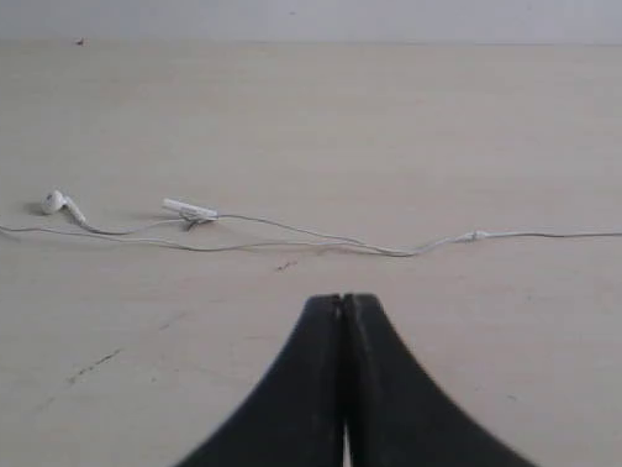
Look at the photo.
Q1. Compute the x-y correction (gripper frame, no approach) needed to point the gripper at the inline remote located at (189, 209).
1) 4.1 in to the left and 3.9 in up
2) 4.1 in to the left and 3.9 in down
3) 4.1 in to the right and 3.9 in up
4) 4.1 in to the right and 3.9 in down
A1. 2) 4.1 in to the left and 3.9 in down

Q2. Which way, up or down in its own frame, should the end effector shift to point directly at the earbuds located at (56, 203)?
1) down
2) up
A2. 1) down

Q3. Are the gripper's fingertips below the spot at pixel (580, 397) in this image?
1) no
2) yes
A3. 1) no

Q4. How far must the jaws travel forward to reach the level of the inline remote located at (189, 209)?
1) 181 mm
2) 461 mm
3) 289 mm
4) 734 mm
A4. 3) 289 mm

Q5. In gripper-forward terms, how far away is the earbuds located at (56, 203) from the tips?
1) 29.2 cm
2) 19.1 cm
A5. 1) 29.2 cm

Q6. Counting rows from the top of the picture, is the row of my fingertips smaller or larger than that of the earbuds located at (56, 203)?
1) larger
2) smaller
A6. 1) larger

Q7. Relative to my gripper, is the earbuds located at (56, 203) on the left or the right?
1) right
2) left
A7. 2) left

